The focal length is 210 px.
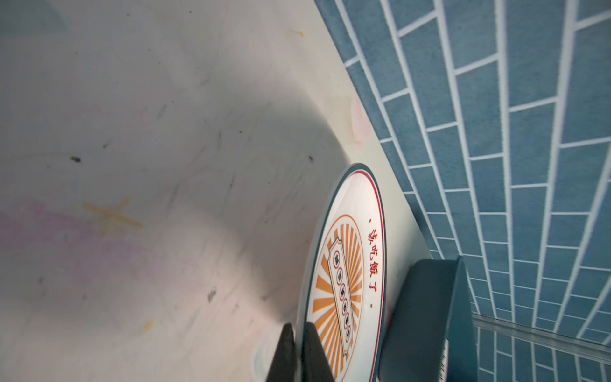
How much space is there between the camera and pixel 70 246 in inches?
3.62

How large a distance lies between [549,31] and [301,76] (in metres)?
0.21

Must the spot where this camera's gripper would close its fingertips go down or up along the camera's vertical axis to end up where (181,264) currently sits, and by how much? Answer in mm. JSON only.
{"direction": "up", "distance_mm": 22}

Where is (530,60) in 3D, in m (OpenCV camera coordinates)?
(0.219, -0.131, 0.202)

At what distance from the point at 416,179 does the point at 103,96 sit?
0.41 m

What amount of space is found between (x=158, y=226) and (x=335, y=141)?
0.18 meters

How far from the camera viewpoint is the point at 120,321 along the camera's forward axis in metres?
0.10

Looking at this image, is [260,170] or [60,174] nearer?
[60,174]

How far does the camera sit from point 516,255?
16.47 inches

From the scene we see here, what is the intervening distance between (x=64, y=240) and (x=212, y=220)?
0.209ft

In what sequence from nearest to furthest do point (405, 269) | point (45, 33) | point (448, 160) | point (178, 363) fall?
point (45, 33), point (178, 363), point (448, 160), point (405, 269)

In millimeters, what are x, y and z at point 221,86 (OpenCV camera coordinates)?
(-50, -75, 141)

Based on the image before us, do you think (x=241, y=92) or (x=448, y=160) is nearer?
(x=241, y=92)

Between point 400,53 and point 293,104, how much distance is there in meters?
0.15

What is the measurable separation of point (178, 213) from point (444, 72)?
0.968 ft

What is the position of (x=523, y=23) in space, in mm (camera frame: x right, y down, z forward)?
(196, -151, 187)

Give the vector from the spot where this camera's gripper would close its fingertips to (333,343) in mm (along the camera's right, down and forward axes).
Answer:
(25, 31, 47)

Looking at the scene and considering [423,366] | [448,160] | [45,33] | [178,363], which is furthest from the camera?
[448,160]

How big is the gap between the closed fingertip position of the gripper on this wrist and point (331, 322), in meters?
0.05

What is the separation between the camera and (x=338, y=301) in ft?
0.49

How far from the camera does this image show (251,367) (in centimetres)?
15.2

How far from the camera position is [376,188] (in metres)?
0.18

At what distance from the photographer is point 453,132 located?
0.930 feet

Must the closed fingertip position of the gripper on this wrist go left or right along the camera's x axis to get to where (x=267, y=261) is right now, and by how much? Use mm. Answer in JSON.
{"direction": "left", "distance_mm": 22}

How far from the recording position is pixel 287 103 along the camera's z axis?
0.597ft

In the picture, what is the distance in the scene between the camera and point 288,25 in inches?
7.32

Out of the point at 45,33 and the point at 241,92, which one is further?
the point at 241,92
